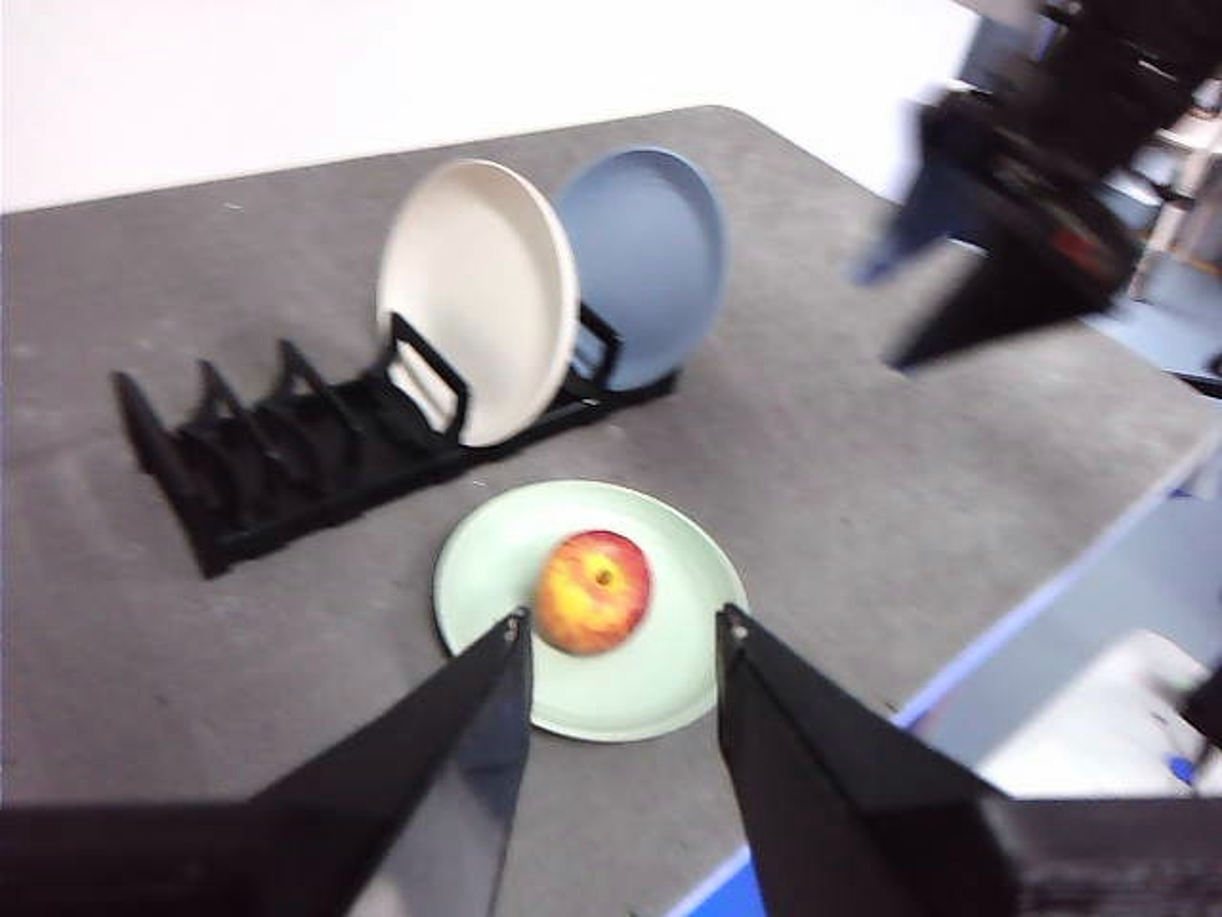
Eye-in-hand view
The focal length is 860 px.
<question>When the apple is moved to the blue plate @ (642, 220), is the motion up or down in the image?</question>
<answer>up</answer>
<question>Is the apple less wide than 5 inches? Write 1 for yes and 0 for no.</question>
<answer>1</answer>
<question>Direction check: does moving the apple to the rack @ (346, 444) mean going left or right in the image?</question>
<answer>left</answer>
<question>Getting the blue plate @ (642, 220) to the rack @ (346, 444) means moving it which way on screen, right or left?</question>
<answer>left</answer>
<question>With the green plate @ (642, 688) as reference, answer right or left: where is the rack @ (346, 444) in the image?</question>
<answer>left</answer>
